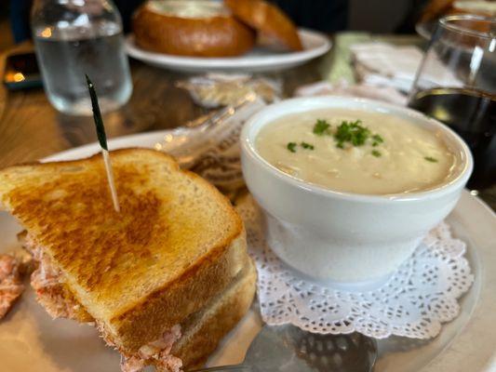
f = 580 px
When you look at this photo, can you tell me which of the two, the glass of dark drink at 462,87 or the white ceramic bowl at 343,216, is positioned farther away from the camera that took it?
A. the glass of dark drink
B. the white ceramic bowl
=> A
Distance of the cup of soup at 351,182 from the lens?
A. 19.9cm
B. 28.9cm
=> B
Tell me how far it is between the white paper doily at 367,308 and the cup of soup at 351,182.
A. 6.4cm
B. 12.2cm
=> A
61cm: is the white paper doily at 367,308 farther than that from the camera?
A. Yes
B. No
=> B
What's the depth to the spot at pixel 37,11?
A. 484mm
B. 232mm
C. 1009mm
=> A
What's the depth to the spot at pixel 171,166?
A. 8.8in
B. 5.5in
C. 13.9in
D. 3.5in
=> C
